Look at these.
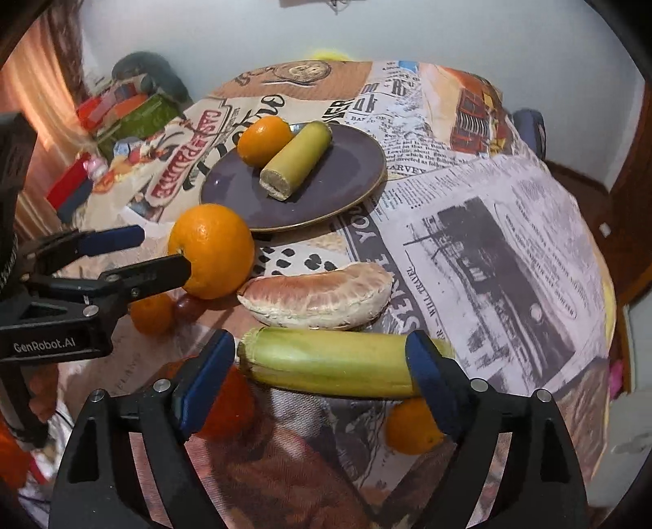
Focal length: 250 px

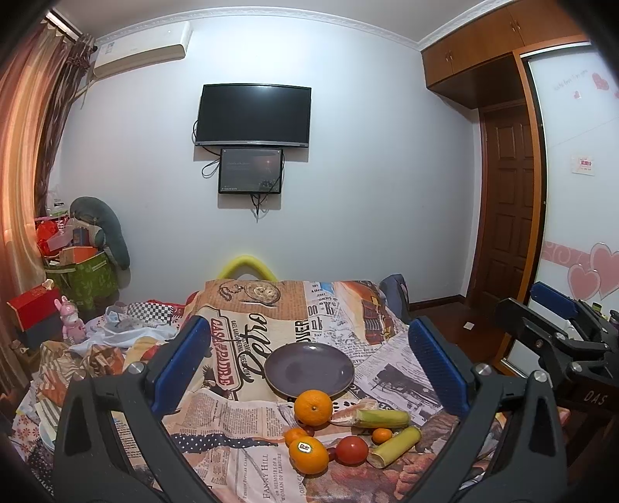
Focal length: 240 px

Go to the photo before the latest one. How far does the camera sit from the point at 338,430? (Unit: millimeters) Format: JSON {"answer_mm": 123}
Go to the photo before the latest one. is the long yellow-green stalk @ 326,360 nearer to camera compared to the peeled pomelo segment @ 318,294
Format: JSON {"answer": true}
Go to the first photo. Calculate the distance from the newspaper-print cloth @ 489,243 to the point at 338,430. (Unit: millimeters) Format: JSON {"answer_mm": 185}
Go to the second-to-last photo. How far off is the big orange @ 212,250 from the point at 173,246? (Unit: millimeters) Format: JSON {"answer_mm": 34}
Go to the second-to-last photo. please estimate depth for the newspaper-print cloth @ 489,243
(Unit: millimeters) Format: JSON {"answer_mm": 179}
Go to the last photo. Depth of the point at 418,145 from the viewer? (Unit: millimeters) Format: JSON {"answer_mm": 1682}
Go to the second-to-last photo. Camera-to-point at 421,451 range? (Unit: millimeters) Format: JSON {"answer_mm": 97}
